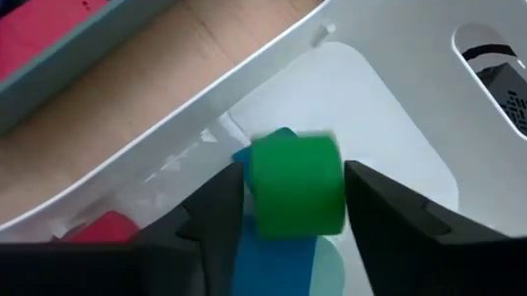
If you walked around to the far side and faced the camera, would the green block near (x=297, y=178) be on your right or left relative to the red block near (x=36, y=24)? -> left
To slide the green block near (x=297, y=178) horizontally in the image until it touches the red block near (x=36, y=24), which way does the green block near (x=297, y=178) move, right or left? -> left
Which of the green block near (x=297, y=178) or the red block near (x=36, y=24) has the larger y coordinate if y increases upward in the image? -> the red block
